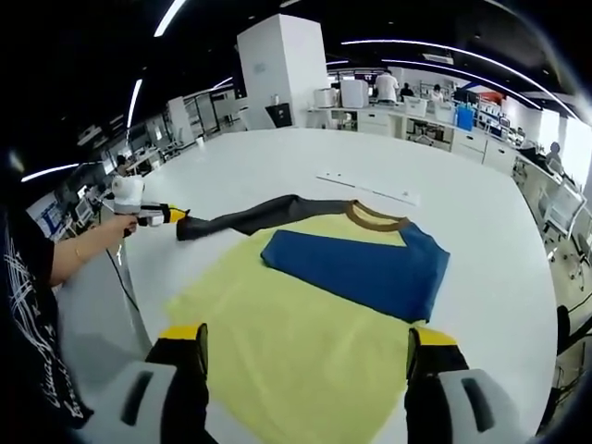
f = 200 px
### Point to a brown collar, then give the depth in millimeters. If it isn't there, say 'N/A'.
(375, 218), 376 mm

### Give me the depth of the white table at (277, 157). Use millimeters. Reply in plain English. If it isn't there, say 'N/A'.
Relative to the camera, the white table at (277, 157) sits at a depth of 735 mm.

### By how much does the camera's distance to the thin pale strip at (370, 190) exceed its distance to the point at (209, 313)? Use millimeters. Reply in plain English. If it isn't there, say 'N/A'.
The front-to-back separation from the point at (209, 313) back to the thin pale strip at (370, 190) is 205 mm.

### Is the point at (229, 356) or is the point at (157, 209) the farther one from the camera? Reply in plain English.
Between the point at (229, 356) and the point at (157, 209), the greater distance from the camera belongs to the point at (157, 209).

### Is the point at (176, 123) nearer to the camera than the point at (376, 130), or the other way round? Reply in plain English.
Of the two, the point at (376, 130) and the point at (176, 123), the one nearest the camera is the point at (376, 130).

### Point to a dark grey sleeve, then give the depth in millimeters. If it isn't there, say 'N/A'.
(250, 215), 428 mm

